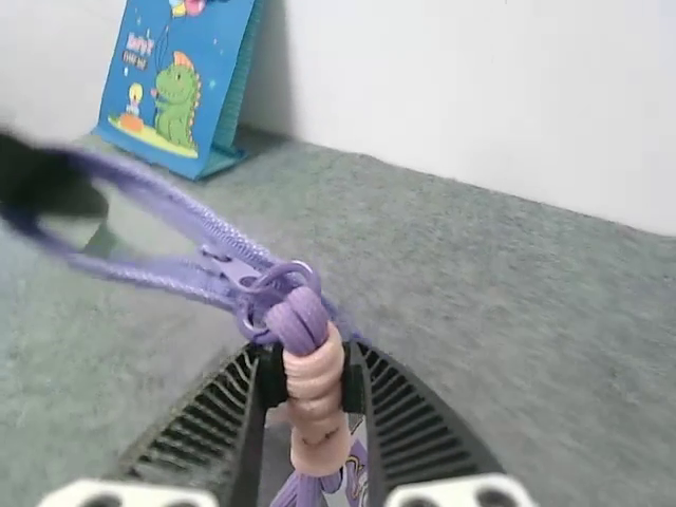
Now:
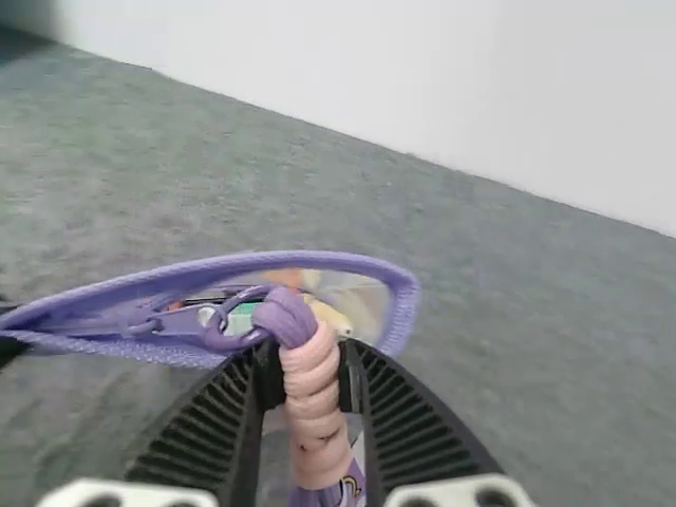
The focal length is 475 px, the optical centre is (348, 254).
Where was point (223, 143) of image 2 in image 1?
[439, 228]
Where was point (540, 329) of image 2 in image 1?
out of view
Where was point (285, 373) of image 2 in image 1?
moved
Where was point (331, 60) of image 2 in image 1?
[564, 134]
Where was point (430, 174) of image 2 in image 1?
out of view
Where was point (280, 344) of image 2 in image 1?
moved
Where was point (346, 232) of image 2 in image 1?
[590, 341]
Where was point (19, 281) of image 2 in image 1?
hidden
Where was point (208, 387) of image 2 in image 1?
on the gripper
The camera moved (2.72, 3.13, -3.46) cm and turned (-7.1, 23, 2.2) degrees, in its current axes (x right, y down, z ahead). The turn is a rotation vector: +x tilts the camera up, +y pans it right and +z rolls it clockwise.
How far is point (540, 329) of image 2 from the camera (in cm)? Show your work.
Same point in image 1: out of view, so can't triangulate
Depth by eye ~ 38.5 cm
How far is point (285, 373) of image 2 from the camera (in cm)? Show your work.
Same point in image 1: it moved, so can't triangulate
Depth by eye ~ 11.3 cm
